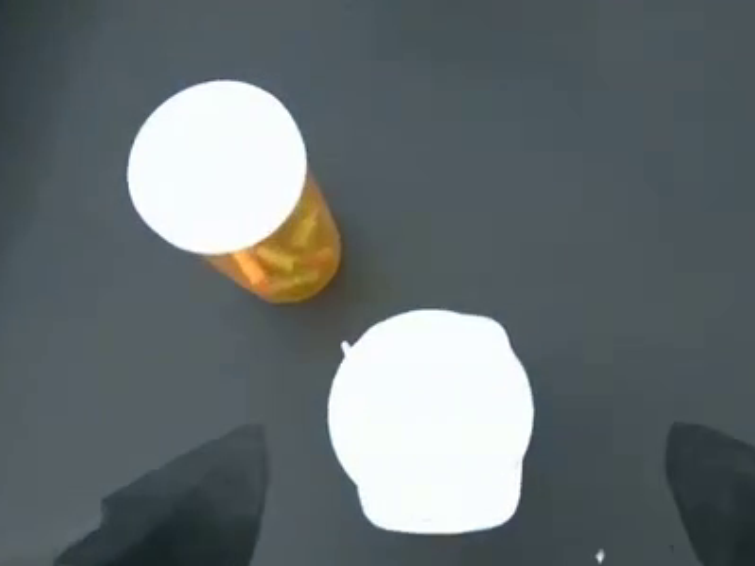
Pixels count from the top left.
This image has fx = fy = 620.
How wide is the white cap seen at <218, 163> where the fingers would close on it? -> 47 mm
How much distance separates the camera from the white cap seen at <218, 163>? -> 158 mm
